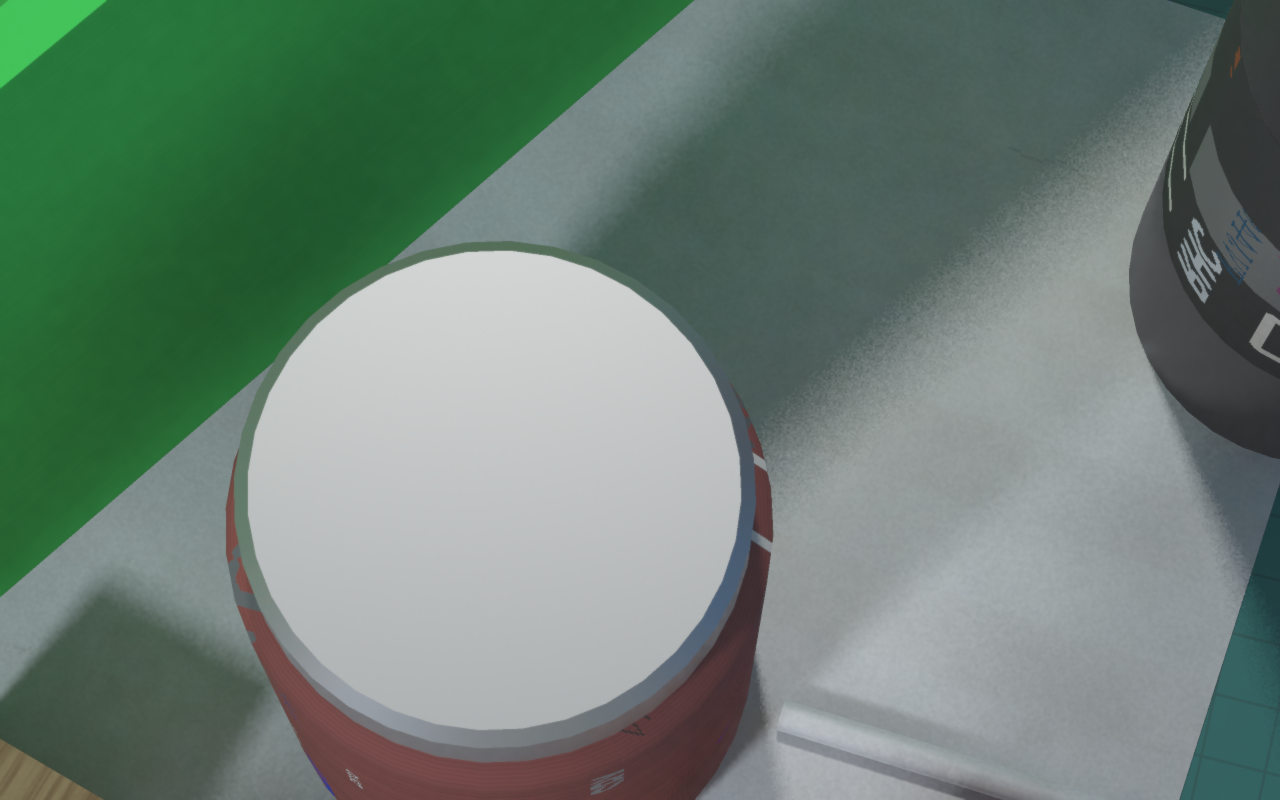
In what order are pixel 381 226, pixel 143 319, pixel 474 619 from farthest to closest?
pixel 381 226 → pixel 143 319 → pixel 474 619

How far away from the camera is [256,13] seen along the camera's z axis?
47.7 centimetres

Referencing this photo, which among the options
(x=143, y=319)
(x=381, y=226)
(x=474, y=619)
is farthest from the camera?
(x=381, y=226)

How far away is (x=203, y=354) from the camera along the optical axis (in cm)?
57.2

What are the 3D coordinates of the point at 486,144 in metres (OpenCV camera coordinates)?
(-0.025, -0.041, 0.596)

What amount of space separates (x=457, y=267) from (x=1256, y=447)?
165mm

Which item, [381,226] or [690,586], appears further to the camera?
[381,226]

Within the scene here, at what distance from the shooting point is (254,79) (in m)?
0.495

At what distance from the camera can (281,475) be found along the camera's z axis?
1.589ft

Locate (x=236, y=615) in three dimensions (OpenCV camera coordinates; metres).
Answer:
(-0.065, 0.034, 0.592)

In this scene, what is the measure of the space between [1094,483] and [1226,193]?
0.285 feet

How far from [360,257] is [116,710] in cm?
8.2

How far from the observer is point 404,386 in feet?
1.599

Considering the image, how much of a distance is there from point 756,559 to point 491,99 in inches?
4.41

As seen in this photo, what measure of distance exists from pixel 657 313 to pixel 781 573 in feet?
0.371

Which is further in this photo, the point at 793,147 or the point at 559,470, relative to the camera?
the point at 793,147

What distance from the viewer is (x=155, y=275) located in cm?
52.7

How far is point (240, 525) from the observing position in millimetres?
484

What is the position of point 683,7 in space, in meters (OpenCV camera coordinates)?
(0.007, -0.066, 0.619)

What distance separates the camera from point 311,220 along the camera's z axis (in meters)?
0.560

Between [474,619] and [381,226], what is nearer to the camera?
[474,619]

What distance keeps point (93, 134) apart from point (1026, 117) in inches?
7.82

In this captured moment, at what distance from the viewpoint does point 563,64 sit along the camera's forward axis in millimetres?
594
